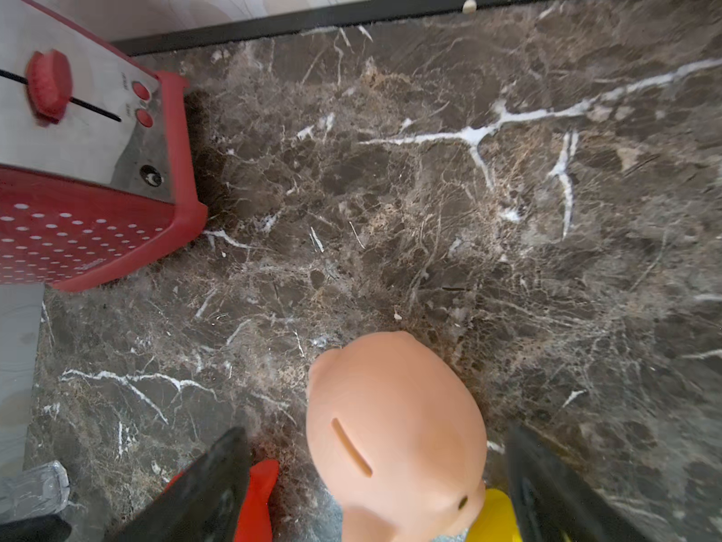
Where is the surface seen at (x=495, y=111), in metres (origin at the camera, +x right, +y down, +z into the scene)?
(0.106, -0.116, 0.231)

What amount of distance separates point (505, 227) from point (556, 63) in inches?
4.60

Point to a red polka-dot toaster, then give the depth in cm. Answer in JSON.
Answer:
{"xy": [61, 188], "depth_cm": 23.6}

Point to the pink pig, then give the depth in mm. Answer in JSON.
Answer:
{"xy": [395, 437], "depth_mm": 154}

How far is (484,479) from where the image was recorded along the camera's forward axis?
22.6cm

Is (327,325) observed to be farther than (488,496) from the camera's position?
Yes

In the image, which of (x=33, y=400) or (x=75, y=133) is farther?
(x=33, y=400)

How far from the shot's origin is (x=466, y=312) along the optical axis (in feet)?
0.772

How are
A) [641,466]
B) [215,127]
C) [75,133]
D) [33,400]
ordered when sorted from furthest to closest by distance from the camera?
[33,400]
[215,127]
[75,133]
[641,466]

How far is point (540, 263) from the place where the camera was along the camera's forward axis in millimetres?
215

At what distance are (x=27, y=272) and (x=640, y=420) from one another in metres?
0.553

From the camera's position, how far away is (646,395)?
18.8 cm

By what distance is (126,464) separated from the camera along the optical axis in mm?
399

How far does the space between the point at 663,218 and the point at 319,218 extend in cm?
26.0

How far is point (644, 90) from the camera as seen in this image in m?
0.193

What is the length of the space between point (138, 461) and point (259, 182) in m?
0.355

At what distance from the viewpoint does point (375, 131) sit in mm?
272

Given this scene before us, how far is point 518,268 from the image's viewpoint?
8.71 inches

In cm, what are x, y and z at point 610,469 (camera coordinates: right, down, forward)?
(16.8, 12.4, 19.5)
